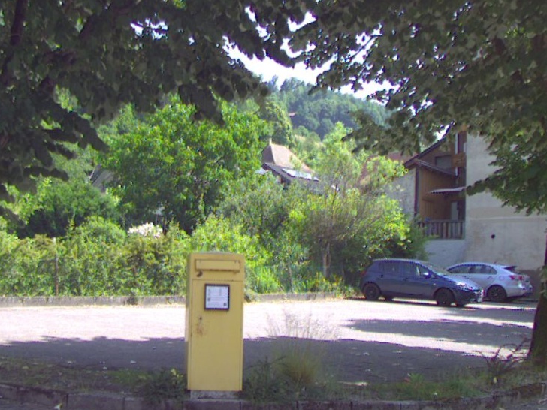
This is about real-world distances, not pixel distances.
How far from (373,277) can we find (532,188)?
58.1 ft

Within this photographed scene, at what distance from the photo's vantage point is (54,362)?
799cm

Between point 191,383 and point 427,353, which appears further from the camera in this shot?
point 427,353

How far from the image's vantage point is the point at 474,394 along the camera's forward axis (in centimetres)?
772

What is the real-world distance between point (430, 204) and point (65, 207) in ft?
62.0

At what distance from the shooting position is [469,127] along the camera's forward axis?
44.7 ft

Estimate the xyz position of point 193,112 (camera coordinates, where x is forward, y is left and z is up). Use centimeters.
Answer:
(931, 100, 110)

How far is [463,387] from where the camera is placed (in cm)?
786

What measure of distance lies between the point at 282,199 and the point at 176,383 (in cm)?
2886

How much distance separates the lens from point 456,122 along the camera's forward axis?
43.3 feet

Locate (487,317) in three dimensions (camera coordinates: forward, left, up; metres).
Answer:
(20.77, -5.43, -2.85)

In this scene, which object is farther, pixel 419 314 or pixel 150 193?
pixel 150 193

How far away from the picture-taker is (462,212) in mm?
37982

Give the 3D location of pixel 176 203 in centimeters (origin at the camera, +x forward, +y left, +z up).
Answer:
(4876, 631, 14)

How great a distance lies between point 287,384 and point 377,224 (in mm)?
22475

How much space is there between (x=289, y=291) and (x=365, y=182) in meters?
4.87

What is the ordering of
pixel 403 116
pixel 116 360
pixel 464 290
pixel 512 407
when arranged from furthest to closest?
pixel 464 290 > pixel 403 116 > pixel 116 360 > pixel 512 407

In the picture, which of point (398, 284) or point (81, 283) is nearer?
point (81, 283)

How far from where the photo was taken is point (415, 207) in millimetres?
35839

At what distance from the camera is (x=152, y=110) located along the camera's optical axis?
7.99m

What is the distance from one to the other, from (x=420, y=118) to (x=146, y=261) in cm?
968

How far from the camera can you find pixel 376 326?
16.1 metres

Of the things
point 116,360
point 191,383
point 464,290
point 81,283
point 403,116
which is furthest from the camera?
point 464,290
